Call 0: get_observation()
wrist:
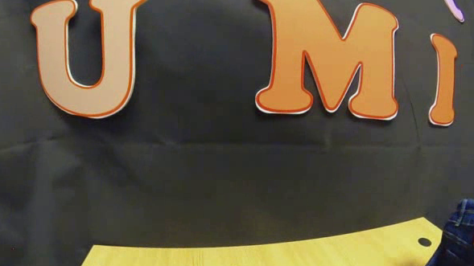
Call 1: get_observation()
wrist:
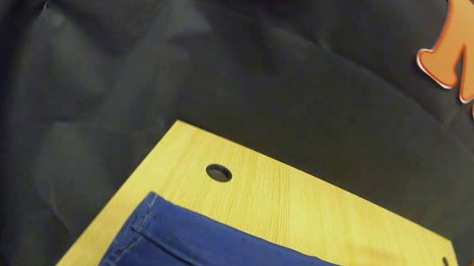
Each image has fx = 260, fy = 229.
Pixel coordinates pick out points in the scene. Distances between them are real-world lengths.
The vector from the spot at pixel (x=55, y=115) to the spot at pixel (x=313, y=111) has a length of 52.9 cm.
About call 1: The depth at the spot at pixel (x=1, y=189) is 36.7 cm.
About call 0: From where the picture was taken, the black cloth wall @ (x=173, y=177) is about 47.3 cm away.
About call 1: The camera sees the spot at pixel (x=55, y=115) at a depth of 44.0 cm.
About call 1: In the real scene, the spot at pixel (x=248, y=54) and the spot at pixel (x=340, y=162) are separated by 33.3 cm, point to point.
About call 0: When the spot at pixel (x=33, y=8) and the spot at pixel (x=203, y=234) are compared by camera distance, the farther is the spot at pixel (x=203, y=234).
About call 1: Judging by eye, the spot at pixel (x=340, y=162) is 55.9 cm from the camera.
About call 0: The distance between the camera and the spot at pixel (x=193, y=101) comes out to 43.7 cm.
